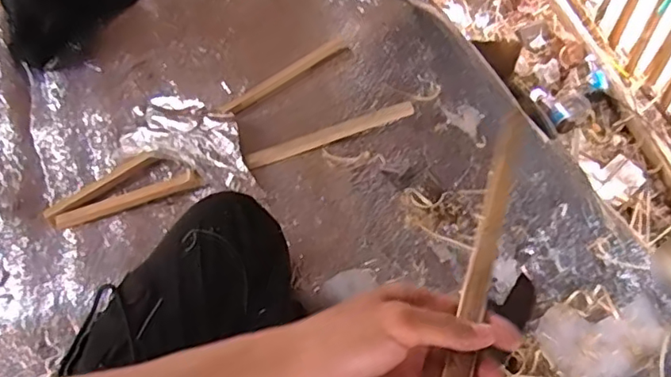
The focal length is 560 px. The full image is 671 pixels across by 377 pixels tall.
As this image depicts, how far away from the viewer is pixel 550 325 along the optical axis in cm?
67.3

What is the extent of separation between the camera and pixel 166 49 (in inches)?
37.05

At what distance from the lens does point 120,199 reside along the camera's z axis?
0.775 meters

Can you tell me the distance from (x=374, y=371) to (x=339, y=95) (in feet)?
1.872

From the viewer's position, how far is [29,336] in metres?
0.676

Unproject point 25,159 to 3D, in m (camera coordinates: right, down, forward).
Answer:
(-0.457, -0.043, 0.831)

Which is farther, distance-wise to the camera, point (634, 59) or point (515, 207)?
point (634, 59)

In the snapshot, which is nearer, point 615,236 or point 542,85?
point 615,236

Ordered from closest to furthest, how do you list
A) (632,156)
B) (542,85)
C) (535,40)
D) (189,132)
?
1. (189,132)
2. (632,156)
3. (542,85)
4. (535,40)

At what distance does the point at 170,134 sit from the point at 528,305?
537mm

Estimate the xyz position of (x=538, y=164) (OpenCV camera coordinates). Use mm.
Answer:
(286, -34, 794)

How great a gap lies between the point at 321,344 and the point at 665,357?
0.513 m

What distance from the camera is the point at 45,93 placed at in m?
0.893

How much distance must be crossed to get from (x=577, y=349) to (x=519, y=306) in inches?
3.10

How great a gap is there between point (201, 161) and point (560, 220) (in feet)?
1.615

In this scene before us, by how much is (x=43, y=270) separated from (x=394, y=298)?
1.849 ft

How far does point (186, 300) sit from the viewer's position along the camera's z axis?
54.6 cm

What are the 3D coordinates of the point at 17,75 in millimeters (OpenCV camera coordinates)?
(-517, -184, 916)

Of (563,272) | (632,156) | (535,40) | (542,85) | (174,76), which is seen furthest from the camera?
(535,40)

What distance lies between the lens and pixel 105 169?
0.812 metres

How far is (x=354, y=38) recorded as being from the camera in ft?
3.054

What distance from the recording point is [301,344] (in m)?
0.341

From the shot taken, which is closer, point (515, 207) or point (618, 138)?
point (515, 207)
